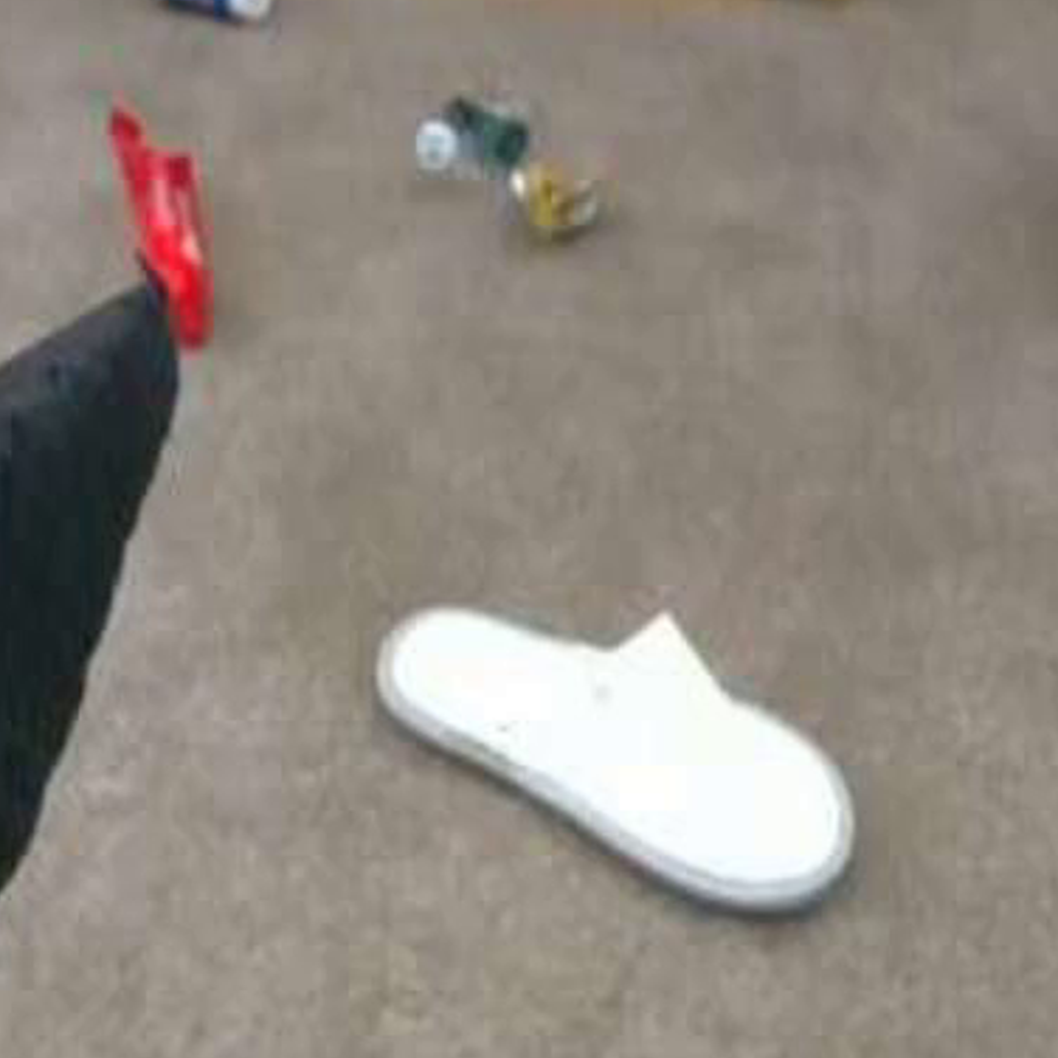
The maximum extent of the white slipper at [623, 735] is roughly 0.251 m.
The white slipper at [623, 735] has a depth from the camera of 0.707 m.
